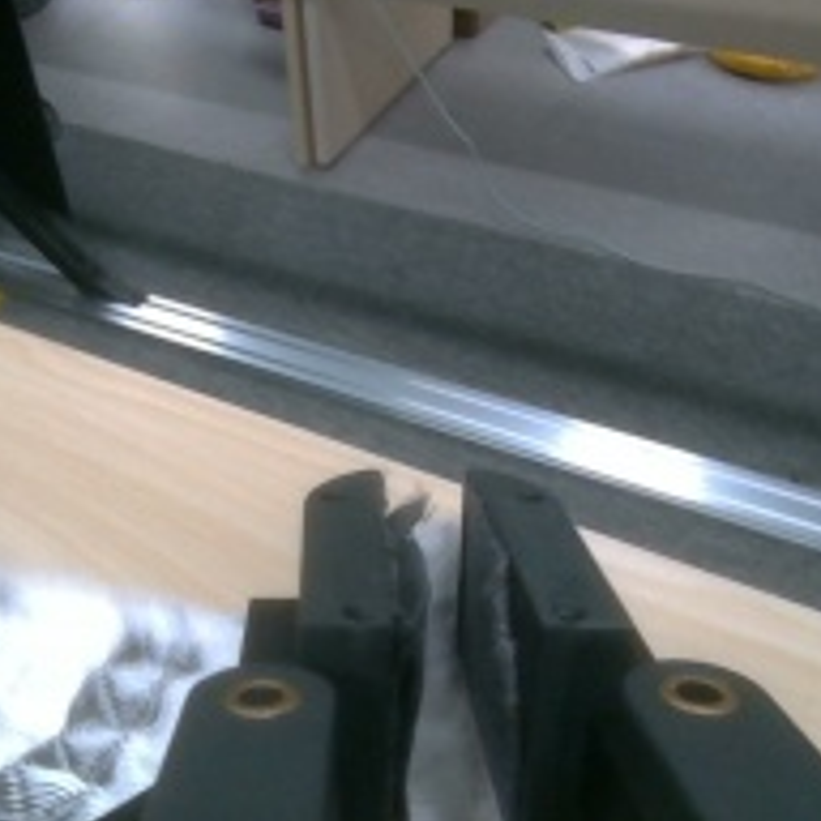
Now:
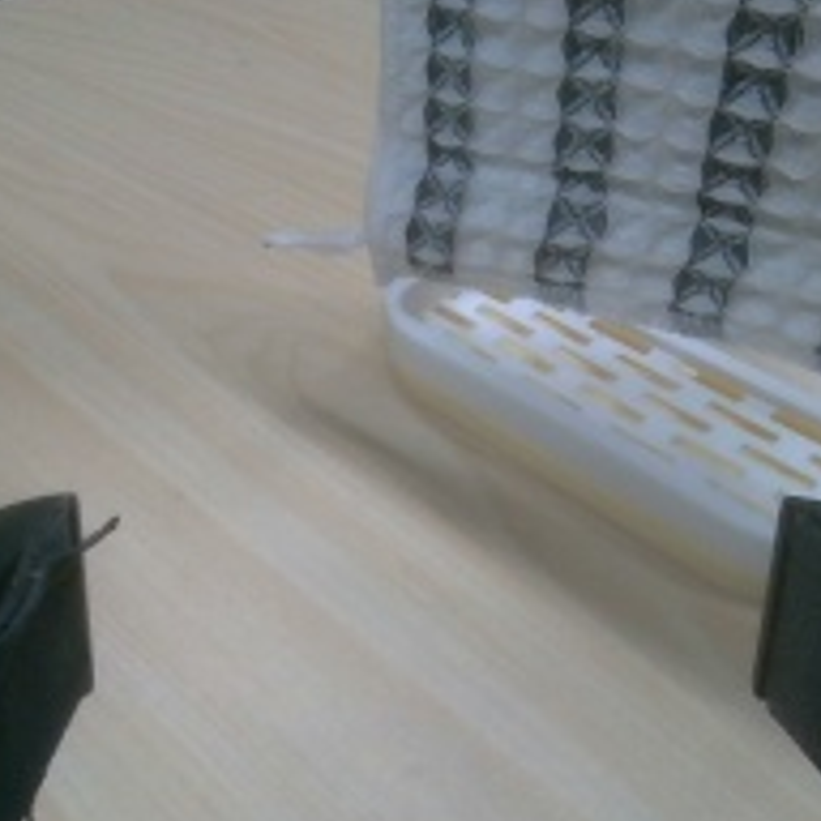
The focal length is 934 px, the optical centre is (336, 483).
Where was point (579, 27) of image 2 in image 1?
out of view
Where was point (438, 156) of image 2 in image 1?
out of view
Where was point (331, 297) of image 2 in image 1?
out of view
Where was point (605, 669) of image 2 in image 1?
out of view
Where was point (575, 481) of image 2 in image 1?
out of view
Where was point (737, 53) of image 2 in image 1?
out of view
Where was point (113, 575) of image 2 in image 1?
out of view
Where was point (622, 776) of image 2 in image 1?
out of view
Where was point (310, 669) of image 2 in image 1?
out of view
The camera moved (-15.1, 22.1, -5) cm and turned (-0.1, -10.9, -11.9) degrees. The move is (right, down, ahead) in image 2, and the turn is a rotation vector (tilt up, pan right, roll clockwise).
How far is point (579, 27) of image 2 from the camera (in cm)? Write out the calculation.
In image 1: out of view, so can't triangulate
Depth ≈ 19.3 cm
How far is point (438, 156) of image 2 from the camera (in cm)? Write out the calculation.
In image 1: out of view, so can't triangulate
Depth ≈ 22.9 cm
